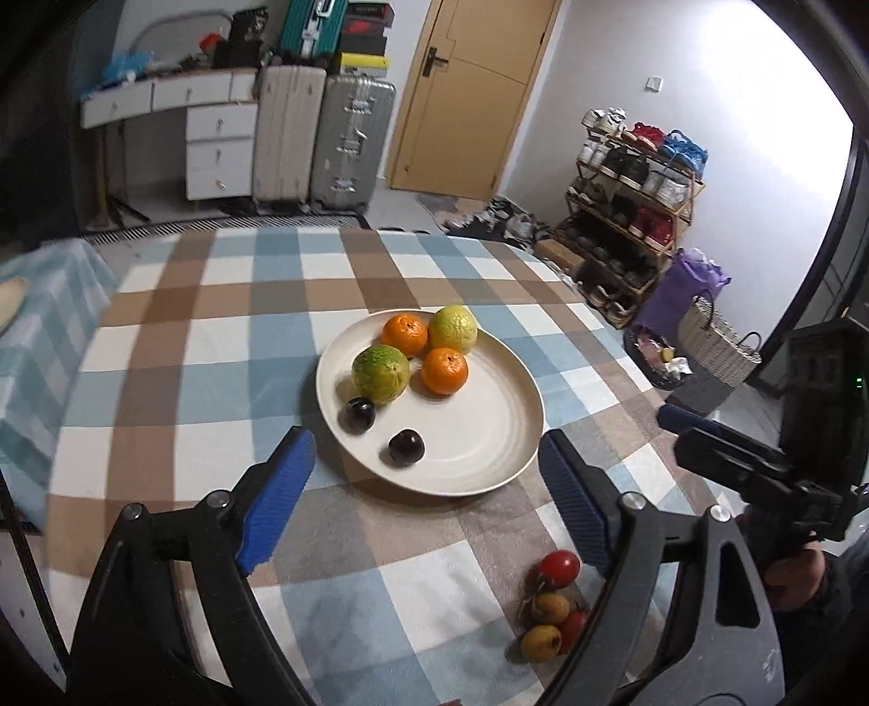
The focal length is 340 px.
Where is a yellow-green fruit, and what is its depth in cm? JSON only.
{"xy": [451, 327], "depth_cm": 30.5}
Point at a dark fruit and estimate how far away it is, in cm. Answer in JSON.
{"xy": [405, 447], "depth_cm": 22.6}
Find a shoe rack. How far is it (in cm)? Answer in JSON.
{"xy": [598, 270], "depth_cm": 157.4}
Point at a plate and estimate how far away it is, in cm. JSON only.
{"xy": [481, 435], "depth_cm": 27.5}
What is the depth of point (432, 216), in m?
1.943
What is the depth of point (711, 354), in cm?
80.5
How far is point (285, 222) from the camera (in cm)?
143.3
